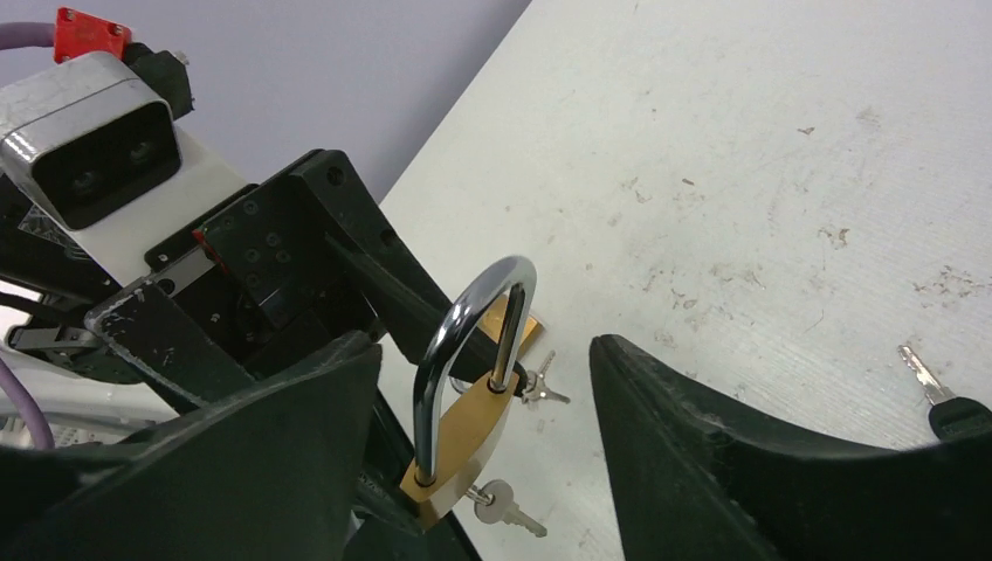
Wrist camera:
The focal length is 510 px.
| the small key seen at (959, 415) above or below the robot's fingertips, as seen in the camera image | below |
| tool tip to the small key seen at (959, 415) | 0.279 metres |
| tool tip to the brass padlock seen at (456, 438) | 0.042 metres |
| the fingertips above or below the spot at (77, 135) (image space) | below |
